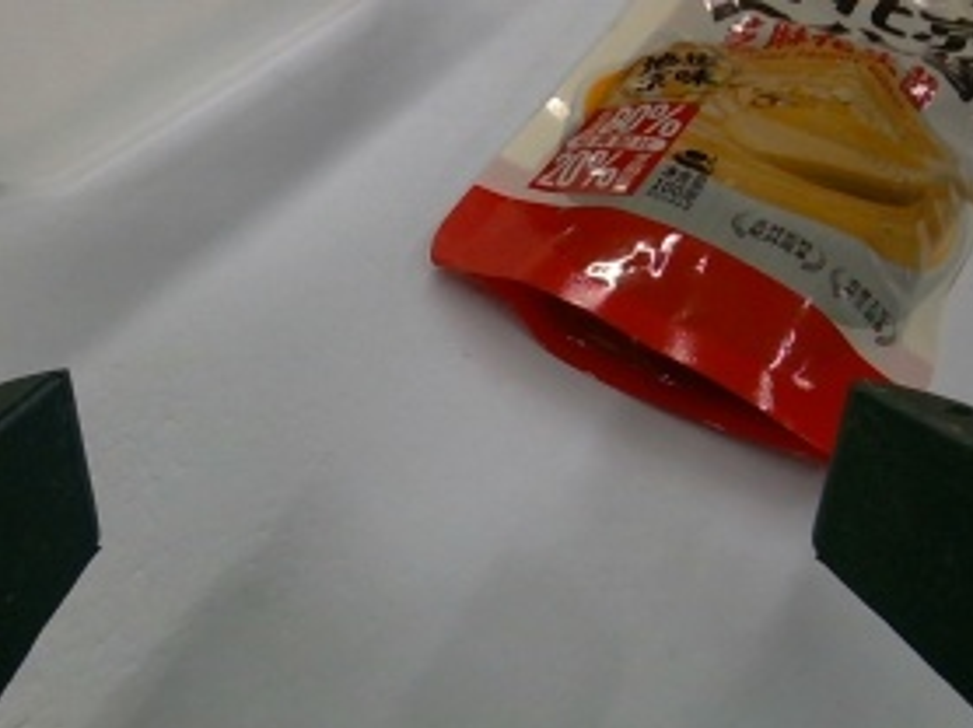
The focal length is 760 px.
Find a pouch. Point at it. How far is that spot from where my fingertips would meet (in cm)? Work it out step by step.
Where the fingertips would meet: pixel (471, 463), depth ~ 11.2 cm
Pouch: pixel (712, 306), depth ~ 12.5 cm
Forward = object depth - fingertip depth = 12.5 - 11.2 = 1.3 cm
Right of the fingertips ~ 4.1 cm
Down from the fingertips ~ -2.5 cm
Total distance = sqrt(forward**2 + right**2 + down**2) = sqrt(1.3**2 + 4.1**2 + (-2.5)**2) = 5.0 cm
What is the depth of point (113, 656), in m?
0.116
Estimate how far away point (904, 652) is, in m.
0.113
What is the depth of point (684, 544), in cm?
12.3
